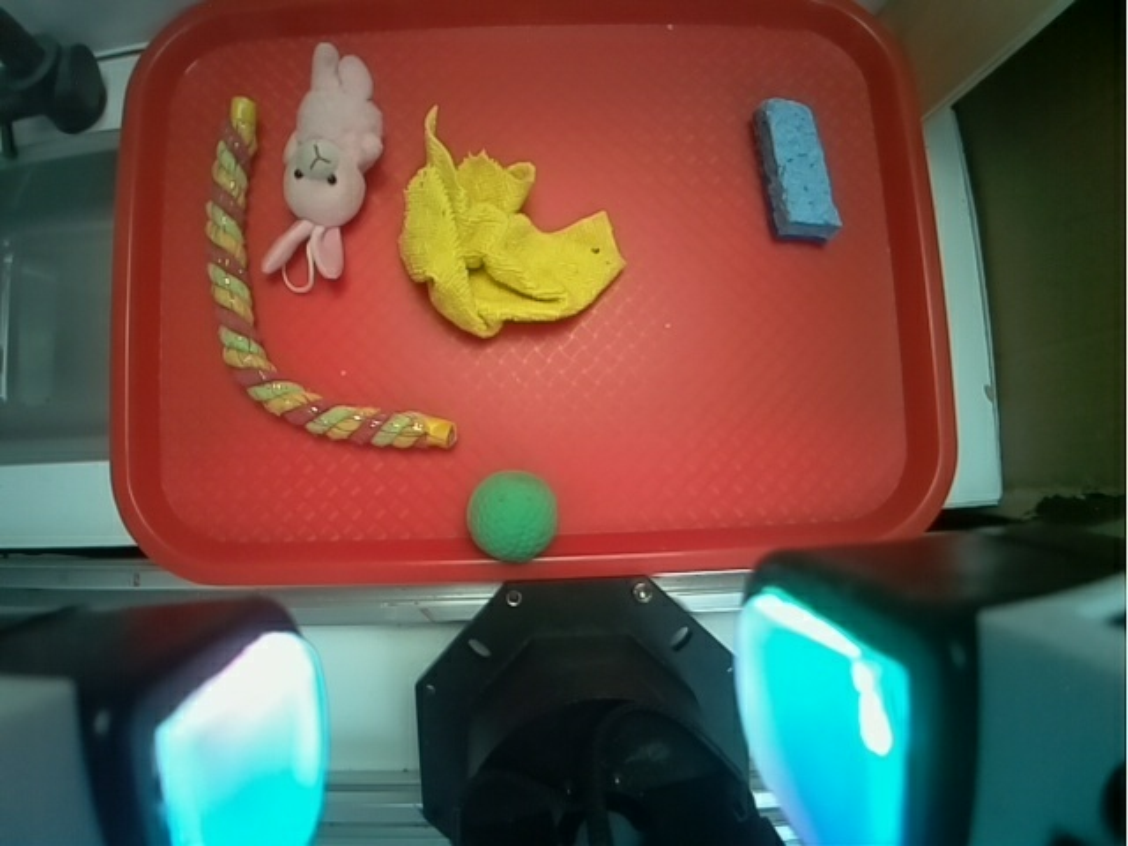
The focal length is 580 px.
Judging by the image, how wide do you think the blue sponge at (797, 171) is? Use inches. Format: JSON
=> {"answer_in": 1.3}
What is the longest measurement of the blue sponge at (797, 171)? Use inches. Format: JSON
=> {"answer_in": 2.9}
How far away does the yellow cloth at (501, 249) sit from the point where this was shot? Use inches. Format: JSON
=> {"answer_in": 10.3}
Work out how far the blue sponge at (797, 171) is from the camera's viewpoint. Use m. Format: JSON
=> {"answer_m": 0.283}
